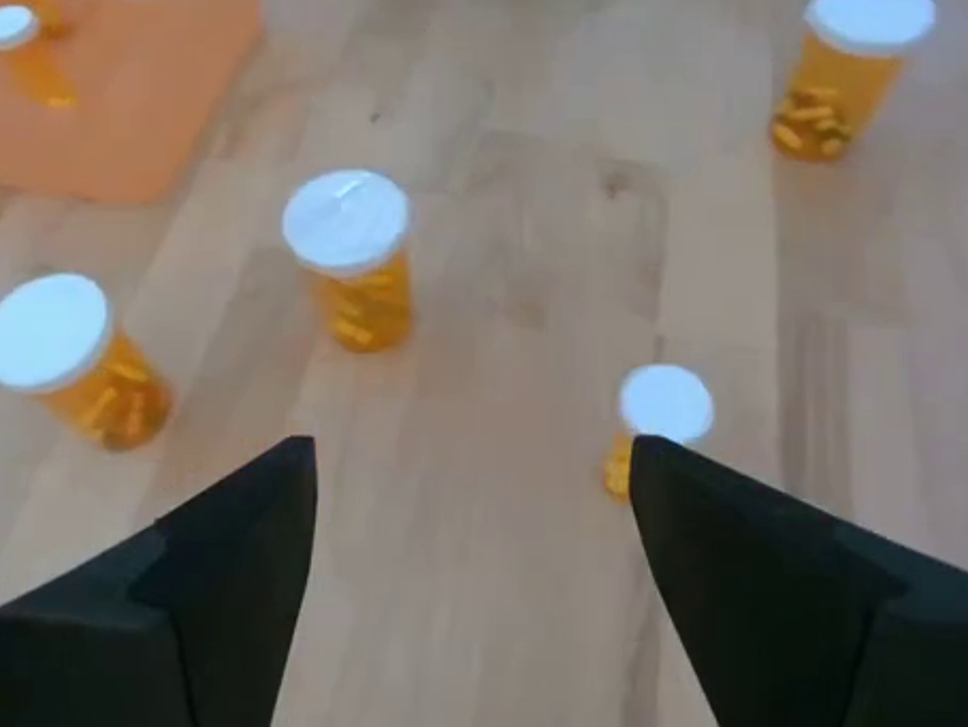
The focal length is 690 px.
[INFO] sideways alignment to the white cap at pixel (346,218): left: 35 mm
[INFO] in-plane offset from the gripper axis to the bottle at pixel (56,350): left: 130 mm, then down: 23 mm
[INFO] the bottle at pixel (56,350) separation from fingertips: 177 mm
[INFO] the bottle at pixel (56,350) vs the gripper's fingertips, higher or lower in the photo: higher
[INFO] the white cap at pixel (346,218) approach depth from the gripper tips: 150 mm
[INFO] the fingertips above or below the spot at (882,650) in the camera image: above
